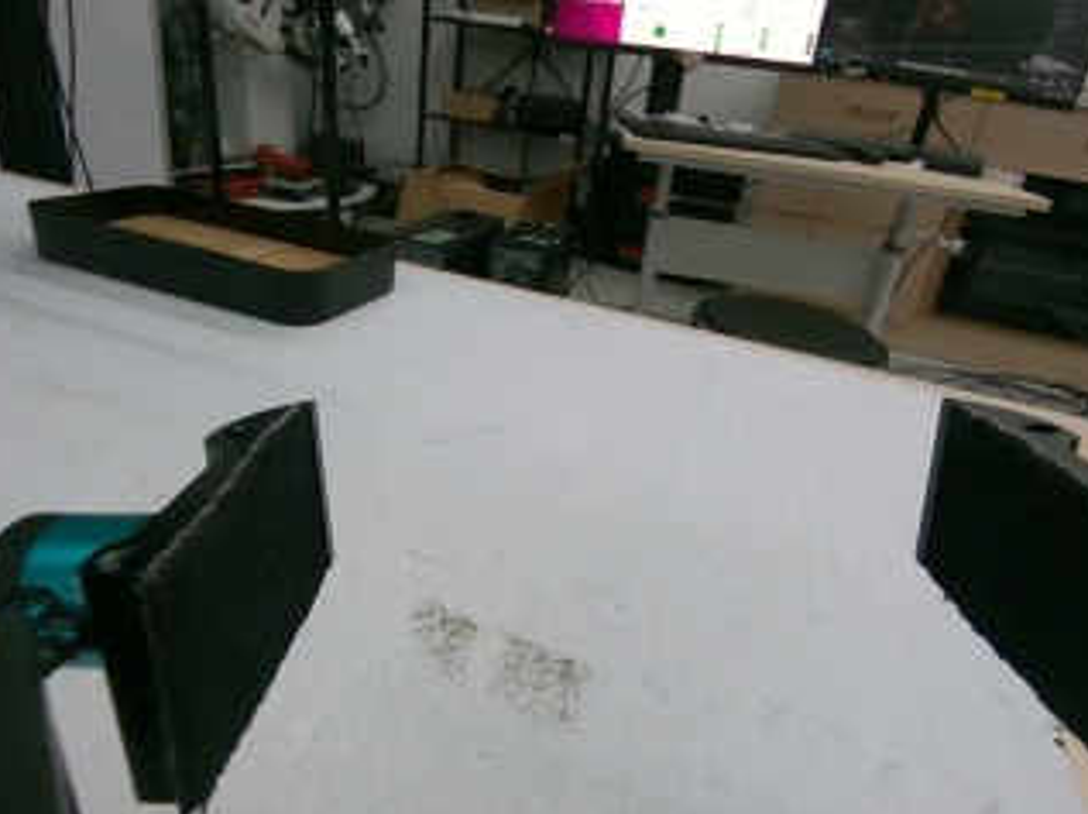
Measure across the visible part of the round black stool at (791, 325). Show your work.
Real size ≈ 30.5 cm
Opposite edges: (698, 304), (886, 347)
Apparent size = sqrt((886 - 698)^2 + (347 - 304)^2) = 193 px
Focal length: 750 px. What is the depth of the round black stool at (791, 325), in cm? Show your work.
Distance = focal length * real size / apparent size = 750 * 30.5 / 193 = 118.5 cm
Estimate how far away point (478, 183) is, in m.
2.71
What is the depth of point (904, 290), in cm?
234.2
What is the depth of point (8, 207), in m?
0.51
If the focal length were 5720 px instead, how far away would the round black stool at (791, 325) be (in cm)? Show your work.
Distance = focal length * real size / apparent size = 5720 * 30.5 / 193 = 903.9 cm
